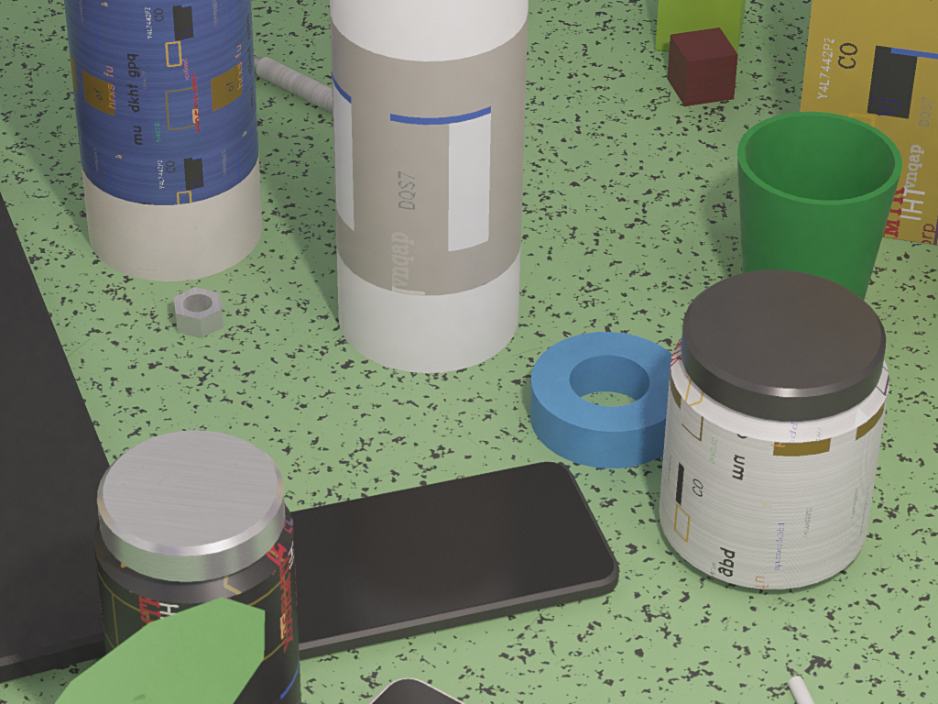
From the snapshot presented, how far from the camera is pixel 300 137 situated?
1158 mm

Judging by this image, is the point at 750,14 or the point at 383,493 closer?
the point at 383,493

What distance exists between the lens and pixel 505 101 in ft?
3.147

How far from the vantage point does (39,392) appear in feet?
3.262

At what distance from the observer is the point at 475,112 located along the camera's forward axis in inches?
37.44

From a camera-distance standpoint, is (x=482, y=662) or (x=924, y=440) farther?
(x=924, y=440)

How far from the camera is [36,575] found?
2.998ft

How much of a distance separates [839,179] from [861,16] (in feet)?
0.226

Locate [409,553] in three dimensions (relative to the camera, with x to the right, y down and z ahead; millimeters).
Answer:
(-22, 75, 930)

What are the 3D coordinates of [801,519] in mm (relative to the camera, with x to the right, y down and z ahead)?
(119, 60, 900)

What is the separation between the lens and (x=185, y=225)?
3.460 feet

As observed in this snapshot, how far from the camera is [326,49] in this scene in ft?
3.996

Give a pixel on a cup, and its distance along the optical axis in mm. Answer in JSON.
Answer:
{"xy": [815, 172], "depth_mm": 1033}

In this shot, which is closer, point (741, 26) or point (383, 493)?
point (383, 493)

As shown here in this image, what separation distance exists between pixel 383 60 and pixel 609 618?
22.3 cm

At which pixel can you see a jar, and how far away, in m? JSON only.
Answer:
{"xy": [200, 545], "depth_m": 0.772}

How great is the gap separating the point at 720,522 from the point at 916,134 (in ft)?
0.792

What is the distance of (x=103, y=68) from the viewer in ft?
3.316

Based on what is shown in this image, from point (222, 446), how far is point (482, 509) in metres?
0.168
